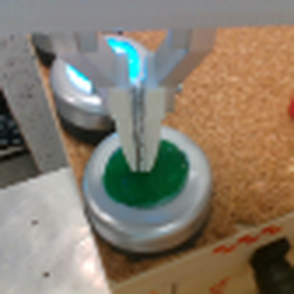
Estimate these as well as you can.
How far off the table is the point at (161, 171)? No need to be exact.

4 cm

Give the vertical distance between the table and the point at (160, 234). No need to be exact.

3 cm

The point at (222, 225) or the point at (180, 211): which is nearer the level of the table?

the point at (222, 225)

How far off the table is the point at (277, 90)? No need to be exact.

0 cm

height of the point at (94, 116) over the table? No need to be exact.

3 cm

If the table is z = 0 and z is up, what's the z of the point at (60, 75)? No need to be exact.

4 cm

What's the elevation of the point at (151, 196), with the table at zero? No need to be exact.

4 cm

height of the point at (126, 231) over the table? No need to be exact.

3 cm

